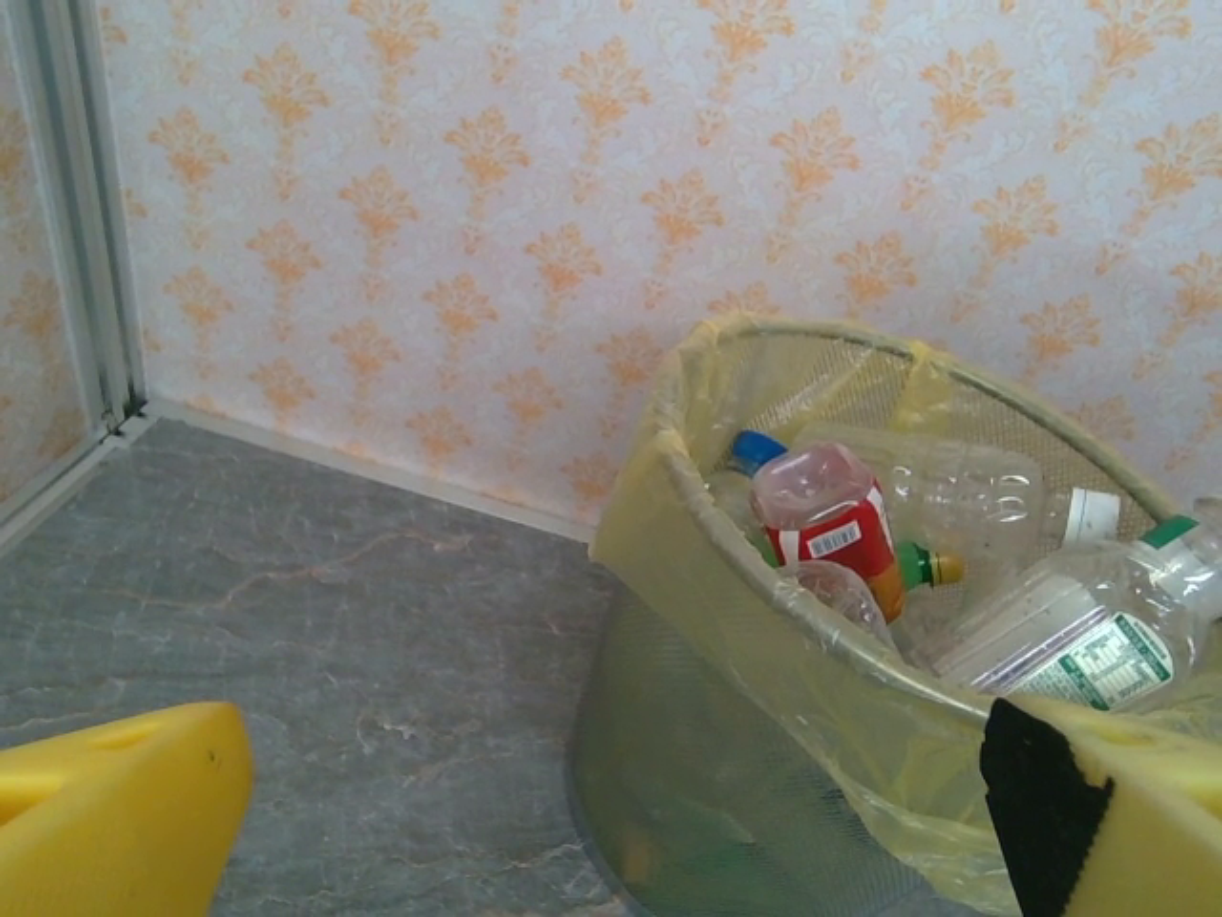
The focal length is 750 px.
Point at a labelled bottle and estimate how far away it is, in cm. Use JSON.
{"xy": [816, 501], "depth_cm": 36.0}
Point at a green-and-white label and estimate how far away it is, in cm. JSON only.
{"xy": [1117, 660], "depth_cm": 29.5}
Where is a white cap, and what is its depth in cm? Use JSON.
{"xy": [1093, 520], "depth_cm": 36.5}
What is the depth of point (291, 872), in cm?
40.0
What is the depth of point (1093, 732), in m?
0.08
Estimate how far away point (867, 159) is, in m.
0.49
